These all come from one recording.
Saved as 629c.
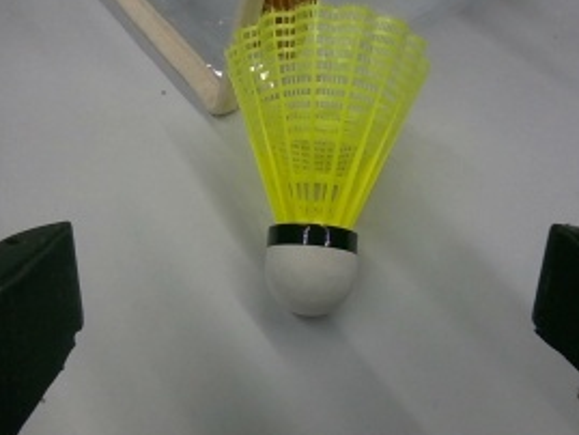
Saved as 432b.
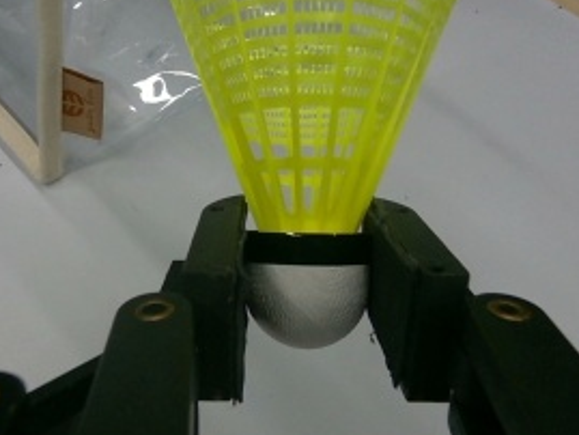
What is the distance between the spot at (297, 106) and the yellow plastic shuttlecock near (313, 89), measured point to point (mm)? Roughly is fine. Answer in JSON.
{"estimate_mm": 4}
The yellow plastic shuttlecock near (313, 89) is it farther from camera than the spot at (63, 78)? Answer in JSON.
{"estimate": false}
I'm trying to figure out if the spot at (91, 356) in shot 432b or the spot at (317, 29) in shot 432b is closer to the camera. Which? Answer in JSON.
{"estimate": "spot at (317, 29) in shot 432b"}
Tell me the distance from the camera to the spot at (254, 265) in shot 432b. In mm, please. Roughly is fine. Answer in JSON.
{"estimate_mm": 92}
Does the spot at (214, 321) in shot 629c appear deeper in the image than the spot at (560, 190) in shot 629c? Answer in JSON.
{"estimate": false}
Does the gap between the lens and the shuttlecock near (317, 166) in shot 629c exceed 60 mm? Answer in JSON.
{"estimate": true}
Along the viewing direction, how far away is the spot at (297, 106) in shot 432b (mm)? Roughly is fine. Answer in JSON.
{"estimate_mm": 84}
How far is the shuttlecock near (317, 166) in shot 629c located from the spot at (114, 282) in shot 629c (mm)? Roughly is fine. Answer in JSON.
{"estimate_mm": 74}
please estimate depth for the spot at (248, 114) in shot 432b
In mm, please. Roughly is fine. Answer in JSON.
{"estimate_mm": 86}
